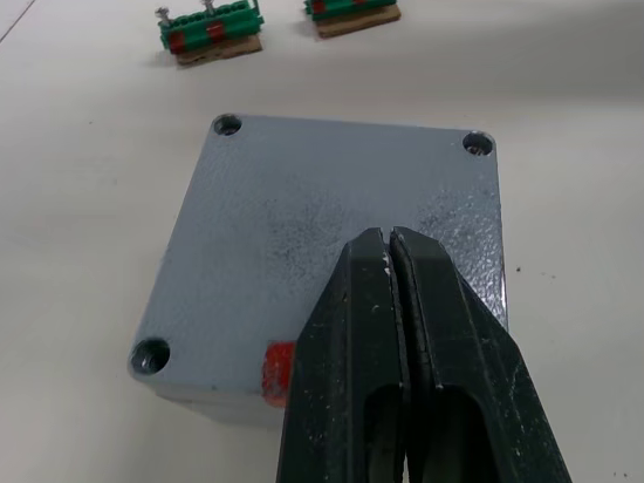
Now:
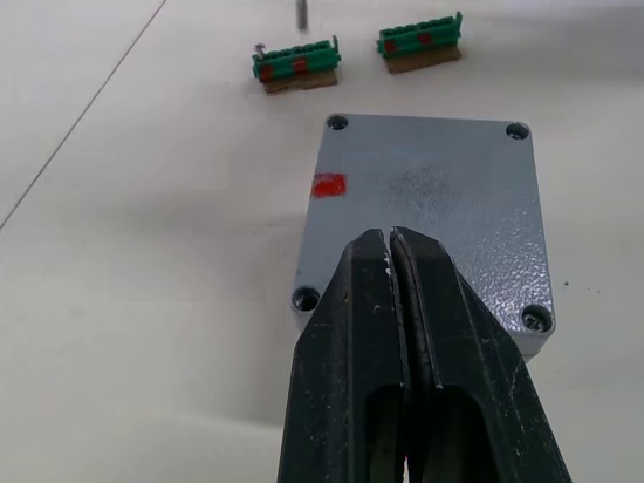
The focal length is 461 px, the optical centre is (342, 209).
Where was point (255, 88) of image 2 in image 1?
[166, 60]
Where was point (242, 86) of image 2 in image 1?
[151, 58]
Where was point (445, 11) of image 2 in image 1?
out of view
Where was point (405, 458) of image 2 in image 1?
on the gripper
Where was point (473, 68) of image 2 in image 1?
[414, 29]
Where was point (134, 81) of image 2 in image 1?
[22, 56]
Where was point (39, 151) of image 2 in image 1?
out of view
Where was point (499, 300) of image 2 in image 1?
hidden
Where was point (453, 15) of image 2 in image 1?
out of view
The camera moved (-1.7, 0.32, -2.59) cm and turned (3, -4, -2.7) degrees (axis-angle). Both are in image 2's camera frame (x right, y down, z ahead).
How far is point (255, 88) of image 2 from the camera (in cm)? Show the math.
Match in image 1: (166, 60)
Lens distortion: small
Corrected for the turn = (166, 60) rotated by (-3, 4, 2.7) degrees = (211, 82)
Shift in x = 211 - 255 = -44 px
Pixels from centre = 211 - 342 = -131 px
Depth = (focal length · move right - pixels from centre · move ahead) / shift = (461 · (-1.7) - (-131) · (-2.59)) / (-44) = (-783.7 - 339.29) / (-44) = -1122.99 / (-44) = 25.5 cm
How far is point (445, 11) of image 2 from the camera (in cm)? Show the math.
Match in image 1: out of view, so can't triangulate
Depth by eye ≈ 26.9 cm
